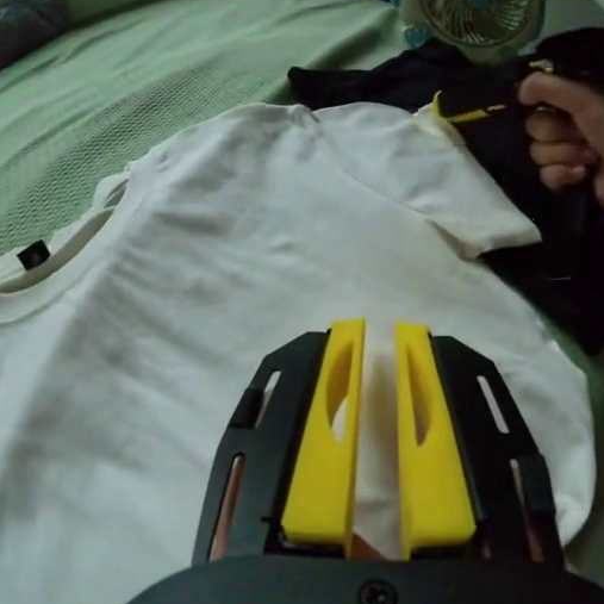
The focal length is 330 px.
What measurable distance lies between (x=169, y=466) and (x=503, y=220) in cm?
34.4

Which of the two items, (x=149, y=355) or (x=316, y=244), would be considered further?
(x=316, y=244)

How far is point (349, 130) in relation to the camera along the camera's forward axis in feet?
1.139

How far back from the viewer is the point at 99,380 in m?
0.223

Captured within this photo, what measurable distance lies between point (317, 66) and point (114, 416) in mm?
506

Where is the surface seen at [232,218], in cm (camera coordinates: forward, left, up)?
(28.9, 6.1, 7.2)

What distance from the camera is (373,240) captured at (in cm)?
28.0

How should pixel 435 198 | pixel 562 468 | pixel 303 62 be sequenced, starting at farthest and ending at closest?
pixel 303 62 → pixel 435 198 → pixel 562 468

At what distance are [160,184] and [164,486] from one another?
257mm

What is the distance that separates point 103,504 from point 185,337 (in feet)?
0.430

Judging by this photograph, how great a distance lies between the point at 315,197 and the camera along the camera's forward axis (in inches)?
11.86

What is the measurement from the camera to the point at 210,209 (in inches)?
11.50

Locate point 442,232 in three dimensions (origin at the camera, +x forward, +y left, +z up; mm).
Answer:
(283, -125, 66)

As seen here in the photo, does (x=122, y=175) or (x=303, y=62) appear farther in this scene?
(x=303, y=62)

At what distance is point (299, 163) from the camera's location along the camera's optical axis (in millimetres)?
322

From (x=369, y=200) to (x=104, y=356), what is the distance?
25.6 cm

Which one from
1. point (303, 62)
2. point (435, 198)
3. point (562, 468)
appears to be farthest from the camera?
point (303, 62)

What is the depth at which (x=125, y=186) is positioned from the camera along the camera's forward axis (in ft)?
1.035

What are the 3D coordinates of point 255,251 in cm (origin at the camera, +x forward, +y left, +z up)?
(27.6, 3.8, 4.1)

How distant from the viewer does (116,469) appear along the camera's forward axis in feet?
0.639

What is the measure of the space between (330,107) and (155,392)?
348mm

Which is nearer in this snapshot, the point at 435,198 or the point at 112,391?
the point at 112,391

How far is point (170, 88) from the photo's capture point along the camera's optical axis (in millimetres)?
438
